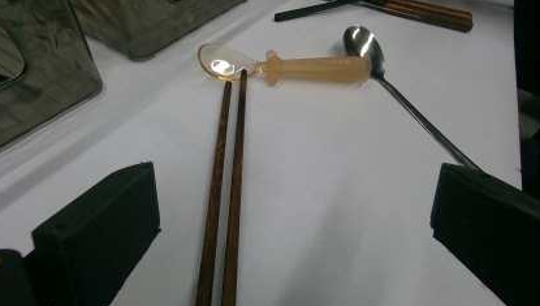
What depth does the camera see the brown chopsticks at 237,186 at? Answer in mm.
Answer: 152
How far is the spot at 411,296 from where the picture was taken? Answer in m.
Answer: 0.132
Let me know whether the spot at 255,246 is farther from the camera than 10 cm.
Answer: yes
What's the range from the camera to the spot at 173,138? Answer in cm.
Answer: 17.0
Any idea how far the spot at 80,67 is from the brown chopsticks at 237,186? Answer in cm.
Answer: 11.6
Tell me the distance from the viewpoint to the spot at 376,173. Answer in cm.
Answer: 17.4
